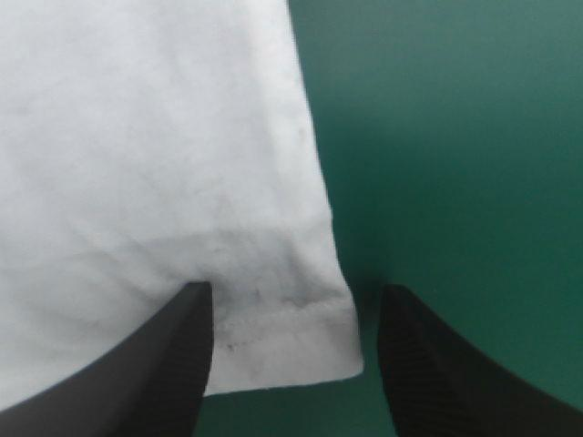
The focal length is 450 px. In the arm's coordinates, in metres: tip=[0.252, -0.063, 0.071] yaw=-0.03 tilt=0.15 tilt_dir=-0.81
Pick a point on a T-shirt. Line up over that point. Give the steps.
T-shirt: at (282, 346)
Where the gripper would land: (295, 315)
Error right in the image ≈ -0.003 m
Error up in the image ≈ -0.010 m
Image right, in the arm's axes = (cos(yaw), sin(yaw)) = (cos(-0.03), sin(-0.03)) = (1.000, -0.030)
Image up, in the arm's axes = (-sin(yaw), cos(yaw)) = (0.030, 1.000)
Move = error right × image right + error up × image up = -0.003 × (1.000, -0.030) + (-0.010) × (0.030, 1.000) = (-0.003, -0.010) m
Target = tip + move = (0.252, -0.063) + (-0.003, -0.010) = (0.249, -0.073) m
Distance to move = √((-0.003)² + (-0.010)²) = 0.010 m
Lined up before moving (within 0.02 m)? 0.010 < 0.02, so yes
